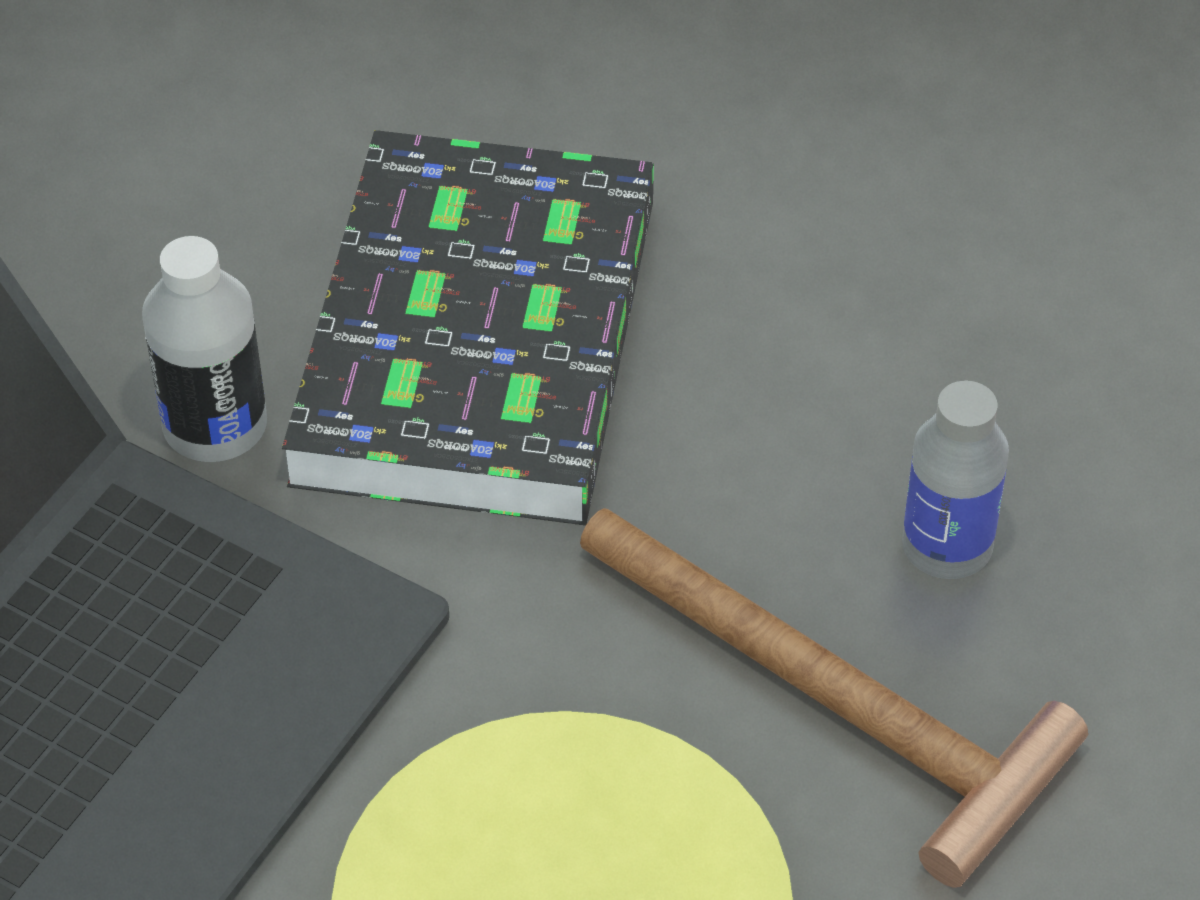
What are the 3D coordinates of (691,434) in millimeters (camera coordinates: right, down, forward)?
(50, -9, 1687)

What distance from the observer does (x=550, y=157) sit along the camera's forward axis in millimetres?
1772

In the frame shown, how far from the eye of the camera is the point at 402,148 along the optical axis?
1777 mm

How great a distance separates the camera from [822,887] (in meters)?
1.507

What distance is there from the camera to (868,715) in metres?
1.546

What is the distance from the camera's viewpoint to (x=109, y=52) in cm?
187.6

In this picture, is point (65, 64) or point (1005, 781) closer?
point (1005, 781)

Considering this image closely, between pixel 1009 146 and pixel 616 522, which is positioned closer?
pixel 616 522

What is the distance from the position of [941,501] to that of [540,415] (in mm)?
225

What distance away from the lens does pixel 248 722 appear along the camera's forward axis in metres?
1.554

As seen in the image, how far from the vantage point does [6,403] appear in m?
1.611

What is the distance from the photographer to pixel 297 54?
6.149 ft

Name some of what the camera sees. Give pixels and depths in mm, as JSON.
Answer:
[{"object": "hammer", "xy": [860, 700], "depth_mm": 1548}, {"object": "bottle", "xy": [956, 484], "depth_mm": 1562}]

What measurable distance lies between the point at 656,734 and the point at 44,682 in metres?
0.315

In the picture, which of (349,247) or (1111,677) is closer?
(1111,677)

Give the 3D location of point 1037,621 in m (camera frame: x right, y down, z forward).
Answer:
(0.229, 0.090, 1.607)

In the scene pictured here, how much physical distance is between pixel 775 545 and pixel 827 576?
3.4 cm

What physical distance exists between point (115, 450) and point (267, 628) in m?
0.149
